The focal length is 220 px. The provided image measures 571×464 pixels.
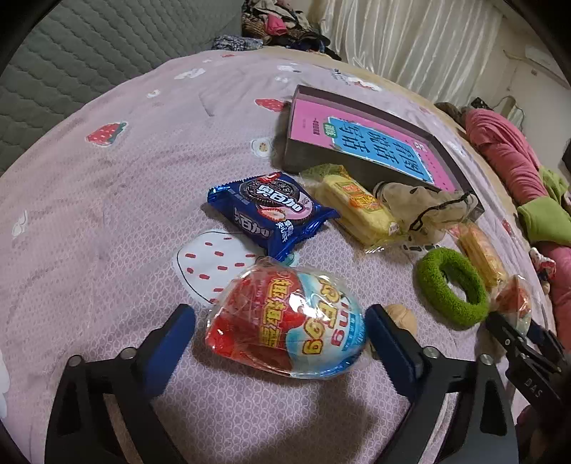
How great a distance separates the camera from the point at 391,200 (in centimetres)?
16.8

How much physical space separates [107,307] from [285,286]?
10.7cm

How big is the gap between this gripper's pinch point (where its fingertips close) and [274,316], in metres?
0.048

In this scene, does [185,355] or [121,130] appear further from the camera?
[121,130]

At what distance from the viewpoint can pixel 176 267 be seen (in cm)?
12.2

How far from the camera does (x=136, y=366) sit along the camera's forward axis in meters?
0.056

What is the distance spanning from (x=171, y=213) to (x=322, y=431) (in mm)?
169

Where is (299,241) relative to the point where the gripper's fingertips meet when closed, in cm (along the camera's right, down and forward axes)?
(1.2, -3.7, 1.5)

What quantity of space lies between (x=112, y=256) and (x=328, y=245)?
0.510ft

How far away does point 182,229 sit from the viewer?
0.139 metres

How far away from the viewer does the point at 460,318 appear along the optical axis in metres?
0.121

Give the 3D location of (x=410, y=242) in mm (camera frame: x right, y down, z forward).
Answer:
(120, -2, 182)

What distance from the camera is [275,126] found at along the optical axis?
0.256m

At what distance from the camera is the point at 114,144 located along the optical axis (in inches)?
6.94

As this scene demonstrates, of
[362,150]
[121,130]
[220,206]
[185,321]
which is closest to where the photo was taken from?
[185,321]

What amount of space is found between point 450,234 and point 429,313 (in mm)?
132

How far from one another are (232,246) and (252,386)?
86 mm

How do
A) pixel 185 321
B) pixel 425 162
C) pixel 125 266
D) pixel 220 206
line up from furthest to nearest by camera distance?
pixel 425 162, pixel 220 206, pixel 125 266, pixel 185 321

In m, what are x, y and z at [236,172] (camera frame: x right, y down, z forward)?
(-0.041, -0.064, 0.186)

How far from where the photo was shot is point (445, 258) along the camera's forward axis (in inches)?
6.07

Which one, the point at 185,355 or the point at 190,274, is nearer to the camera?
the point at 185,355

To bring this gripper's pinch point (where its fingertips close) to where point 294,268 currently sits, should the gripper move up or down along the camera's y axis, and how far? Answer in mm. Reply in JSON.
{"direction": "up", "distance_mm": 23}

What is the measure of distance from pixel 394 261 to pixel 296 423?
0.139m

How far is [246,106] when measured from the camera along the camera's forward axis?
279 millimetres

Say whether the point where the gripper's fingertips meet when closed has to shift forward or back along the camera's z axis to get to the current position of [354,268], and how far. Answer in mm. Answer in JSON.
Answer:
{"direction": "forward", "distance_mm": 22}

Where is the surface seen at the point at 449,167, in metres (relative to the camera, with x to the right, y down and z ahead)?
(0.311, -0.143, 0.303)

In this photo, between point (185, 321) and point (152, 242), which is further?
point (152, 242)
